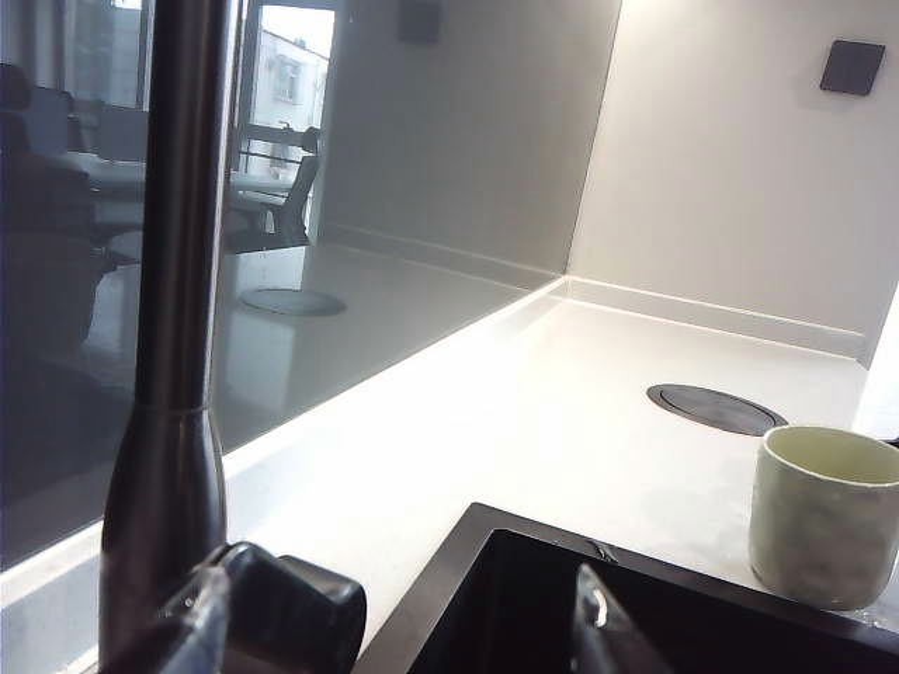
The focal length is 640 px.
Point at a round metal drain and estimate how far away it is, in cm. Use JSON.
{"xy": [704, 406], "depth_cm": 79.1}
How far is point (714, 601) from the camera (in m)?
0.402
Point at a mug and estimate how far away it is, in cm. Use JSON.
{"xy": [825, 494], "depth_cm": 39.5}
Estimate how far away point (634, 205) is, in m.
1.239
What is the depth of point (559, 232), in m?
1.163
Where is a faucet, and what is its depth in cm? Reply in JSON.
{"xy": [283, 611], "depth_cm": 17.7}
